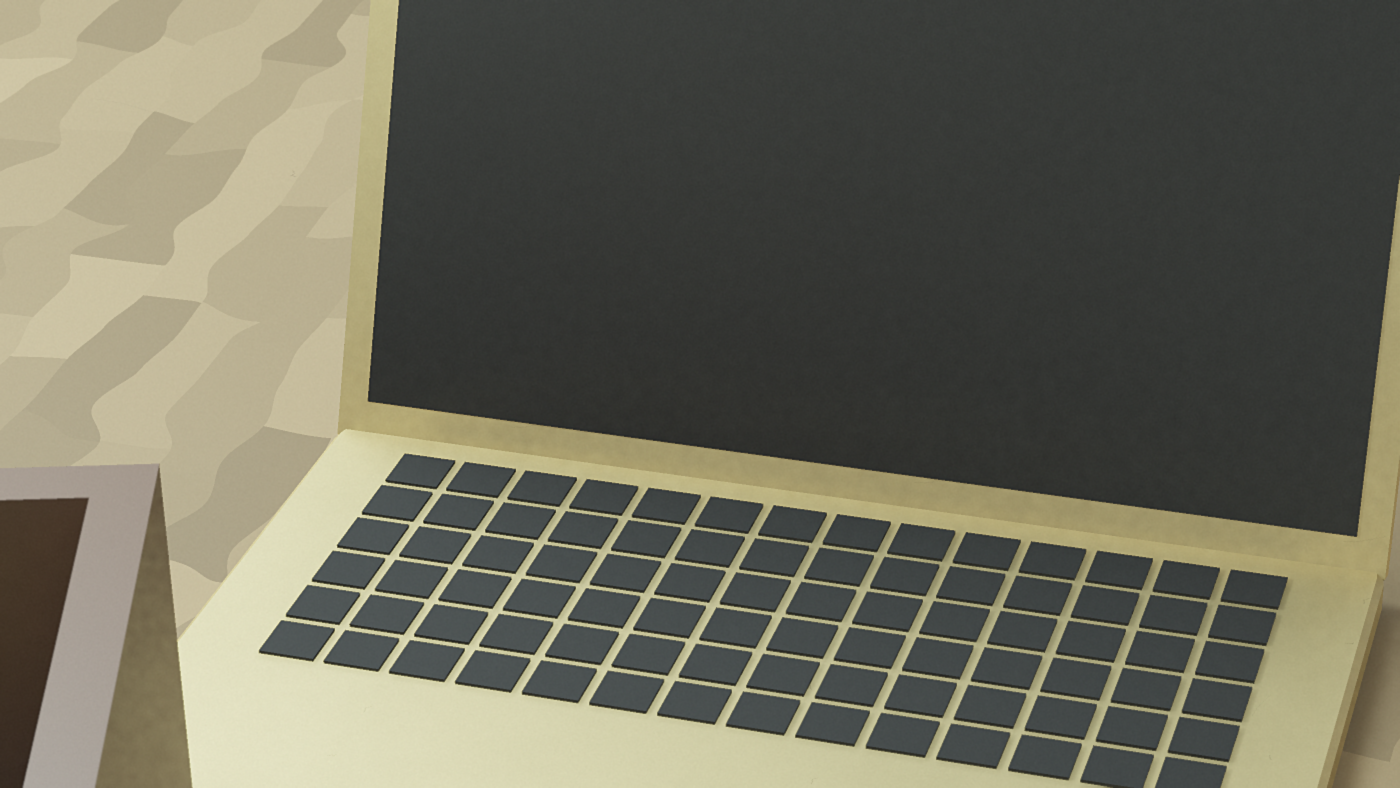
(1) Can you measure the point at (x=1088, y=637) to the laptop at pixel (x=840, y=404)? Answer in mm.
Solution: about 112 mm
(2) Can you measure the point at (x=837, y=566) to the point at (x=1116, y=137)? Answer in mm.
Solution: about 144 mm
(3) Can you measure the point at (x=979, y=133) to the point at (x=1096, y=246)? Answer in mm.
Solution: about 46 mm
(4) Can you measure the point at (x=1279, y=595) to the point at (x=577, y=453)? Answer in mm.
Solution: about 213 mm
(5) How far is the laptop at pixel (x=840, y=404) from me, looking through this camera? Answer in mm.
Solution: about 1094 mm
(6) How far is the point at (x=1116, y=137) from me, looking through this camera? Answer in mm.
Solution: about 1062 mm
